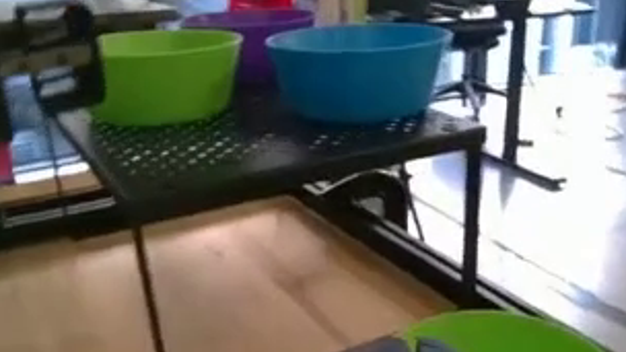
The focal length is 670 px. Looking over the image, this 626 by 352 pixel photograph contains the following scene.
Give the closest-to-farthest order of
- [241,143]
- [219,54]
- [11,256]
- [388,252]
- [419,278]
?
[241,143], [219,54], [419,278], [388,252], [11,256]

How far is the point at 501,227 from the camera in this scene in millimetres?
2821

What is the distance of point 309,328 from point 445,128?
16.5 cm

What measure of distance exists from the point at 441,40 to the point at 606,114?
4.361 m

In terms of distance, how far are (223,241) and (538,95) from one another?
4496 mm

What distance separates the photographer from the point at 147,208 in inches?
12.74

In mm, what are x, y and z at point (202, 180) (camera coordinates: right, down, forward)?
(-55, 3, 342)

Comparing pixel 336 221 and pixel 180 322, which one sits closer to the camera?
pixel 180 322

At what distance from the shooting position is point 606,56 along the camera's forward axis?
5.081m

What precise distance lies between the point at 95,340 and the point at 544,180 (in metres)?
3.112

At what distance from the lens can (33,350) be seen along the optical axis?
0.447 meters

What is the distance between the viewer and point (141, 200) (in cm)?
32.3

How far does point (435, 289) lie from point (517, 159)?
3.205 m

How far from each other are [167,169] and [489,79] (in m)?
3.790

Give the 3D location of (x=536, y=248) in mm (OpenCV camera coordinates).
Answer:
(897, 289, 2610)

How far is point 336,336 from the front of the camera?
444 millimetres

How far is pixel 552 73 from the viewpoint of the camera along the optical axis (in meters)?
5.109

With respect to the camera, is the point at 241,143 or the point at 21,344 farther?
the point at 21,344

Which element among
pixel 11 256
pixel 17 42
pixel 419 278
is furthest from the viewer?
pixel 11 256

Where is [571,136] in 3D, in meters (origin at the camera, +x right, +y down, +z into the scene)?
(1.523, -0.227, 3.885)

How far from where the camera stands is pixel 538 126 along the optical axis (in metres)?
4.142

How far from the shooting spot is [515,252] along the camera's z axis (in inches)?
102.43

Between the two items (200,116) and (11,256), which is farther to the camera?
(11,256)
